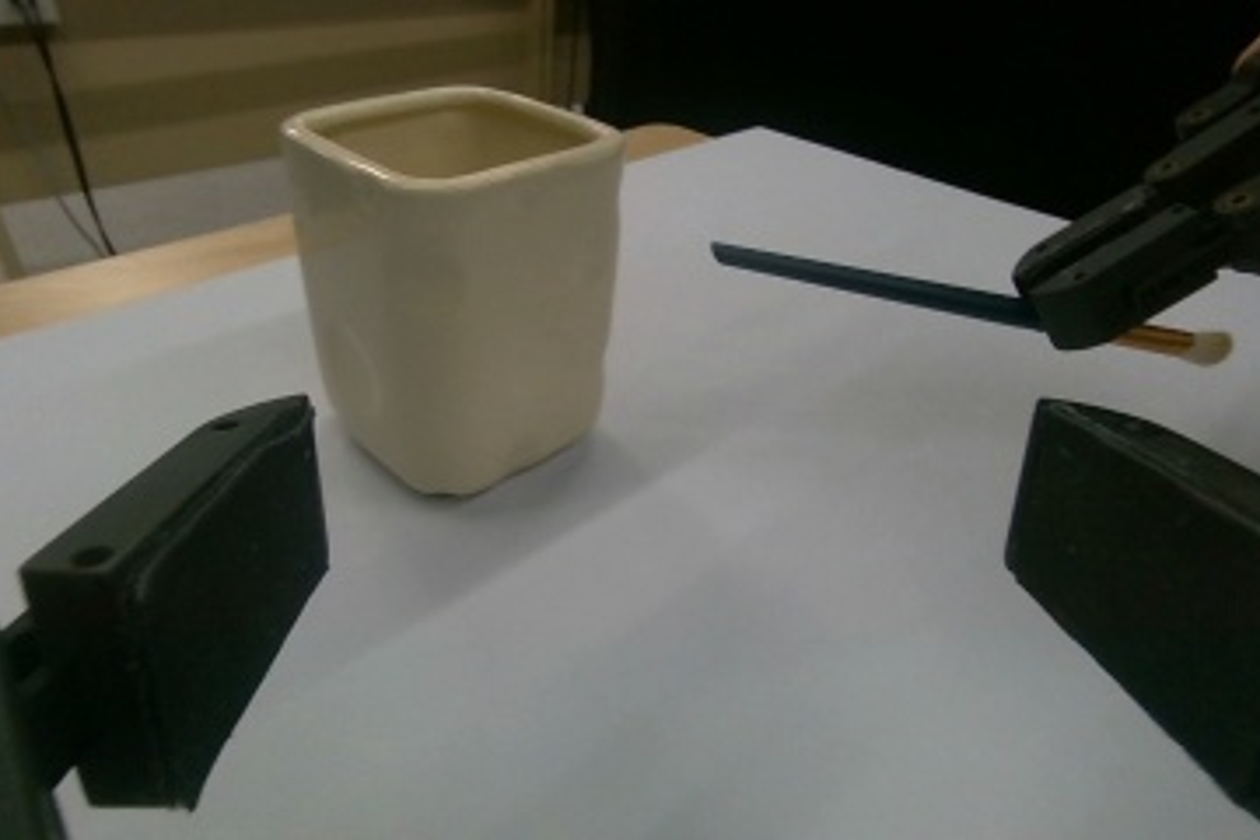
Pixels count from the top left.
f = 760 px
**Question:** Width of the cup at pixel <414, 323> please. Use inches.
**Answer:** About 3.8 inches.

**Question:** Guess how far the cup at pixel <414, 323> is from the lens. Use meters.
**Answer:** About 0.206 meters.

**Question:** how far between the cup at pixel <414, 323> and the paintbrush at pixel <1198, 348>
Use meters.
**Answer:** About 0.226 meters.

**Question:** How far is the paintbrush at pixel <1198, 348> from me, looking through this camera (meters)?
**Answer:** About 0.220 meters.

